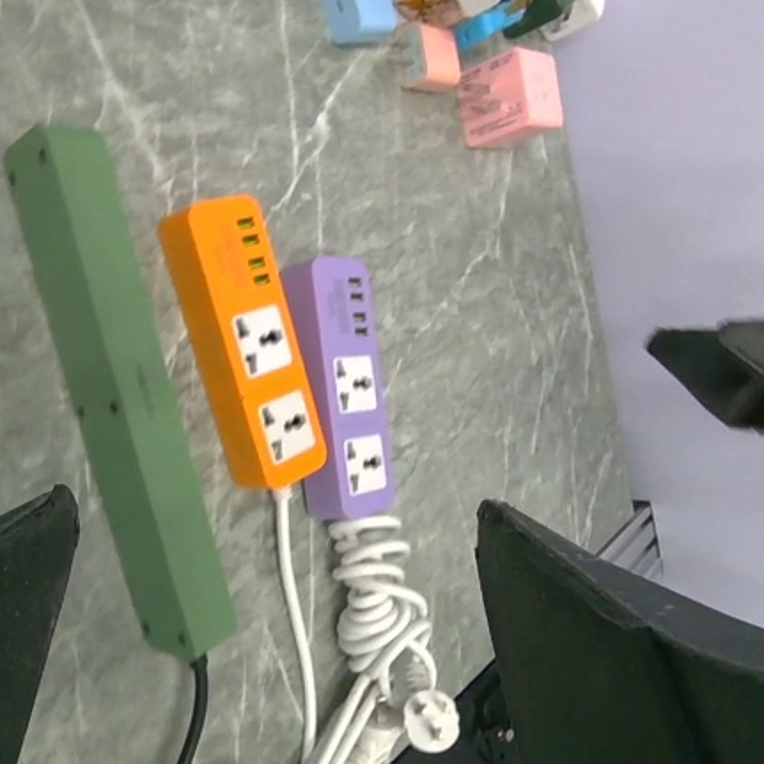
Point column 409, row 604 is 2 inches above the work surface.
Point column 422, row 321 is 0 inches above the work surface.
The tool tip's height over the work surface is 8 inches.
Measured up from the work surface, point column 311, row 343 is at 1 inch.
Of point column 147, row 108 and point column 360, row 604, point column 360, row 604 is higher.
